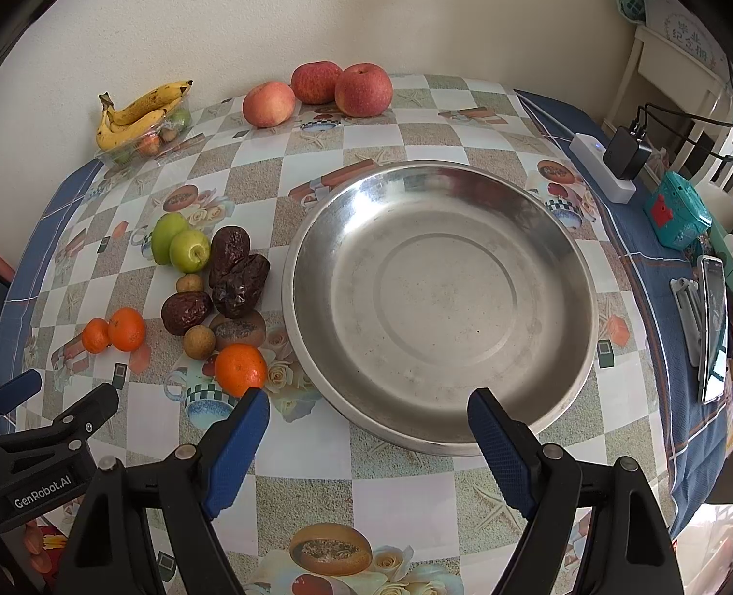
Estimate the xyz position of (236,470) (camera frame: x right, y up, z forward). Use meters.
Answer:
(-0.041, -0.053, 0.074)

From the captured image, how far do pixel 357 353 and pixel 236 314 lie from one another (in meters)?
0.092

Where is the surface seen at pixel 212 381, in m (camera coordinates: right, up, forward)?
(-0.116, -0.062, 0.196)

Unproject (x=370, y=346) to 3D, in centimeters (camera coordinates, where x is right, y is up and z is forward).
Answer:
(0.3, -3.4, 20.5)

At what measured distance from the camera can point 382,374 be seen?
19.5 centimetres

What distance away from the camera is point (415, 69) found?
0.403m

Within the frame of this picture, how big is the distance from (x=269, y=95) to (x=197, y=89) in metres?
0.251

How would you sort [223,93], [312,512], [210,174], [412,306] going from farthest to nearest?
1. [223,93]
2. [210,174]
3. [412,306]
4. [312,512]

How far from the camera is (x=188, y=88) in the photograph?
336 millimetres

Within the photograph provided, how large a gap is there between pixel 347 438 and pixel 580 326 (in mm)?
186

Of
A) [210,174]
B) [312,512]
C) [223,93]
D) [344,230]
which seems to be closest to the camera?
[312,512]

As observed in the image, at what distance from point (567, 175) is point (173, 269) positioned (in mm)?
443

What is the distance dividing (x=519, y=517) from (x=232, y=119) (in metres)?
0.590

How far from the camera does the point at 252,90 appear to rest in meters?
0.310

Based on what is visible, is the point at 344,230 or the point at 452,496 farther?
the point at 344,230

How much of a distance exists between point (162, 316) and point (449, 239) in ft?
0.803

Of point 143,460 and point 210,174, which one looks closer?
point 143,460

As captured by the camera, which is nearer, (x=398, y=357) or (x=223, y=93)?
(x=398, y=357)

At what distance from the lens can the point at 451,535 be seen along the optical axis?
139mm

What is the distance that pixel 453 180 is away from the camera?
0.247 metres

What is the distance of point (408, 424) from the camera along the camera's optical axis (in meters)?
0.160

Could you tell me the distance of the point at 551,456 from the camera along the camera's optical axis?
0.063 metres

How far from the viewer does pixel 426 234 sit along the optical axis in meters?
0.247
